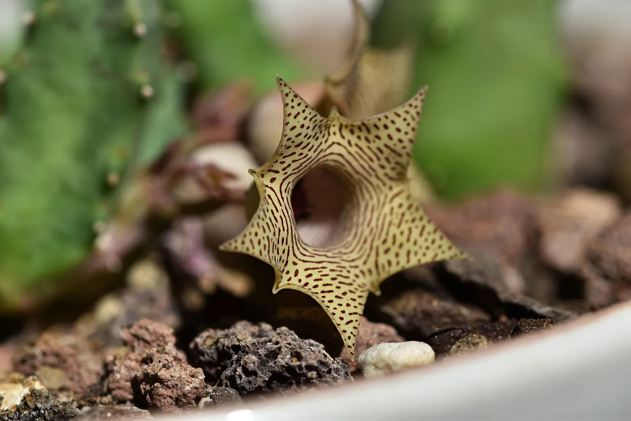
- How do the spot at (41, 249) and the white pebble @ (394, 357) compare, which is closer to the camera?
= white pebble @ (394, 357)
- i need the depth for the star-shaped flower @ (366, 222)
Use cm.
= 9.9
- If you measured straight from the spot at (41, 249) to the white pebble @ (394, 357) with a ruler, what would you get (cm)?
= 4.9
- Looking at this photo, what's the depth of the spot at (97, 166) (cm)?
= 11.2
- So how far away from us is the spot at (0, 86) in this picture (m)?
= 0.109
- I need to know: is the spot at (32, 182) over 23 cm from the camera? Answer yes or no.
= no
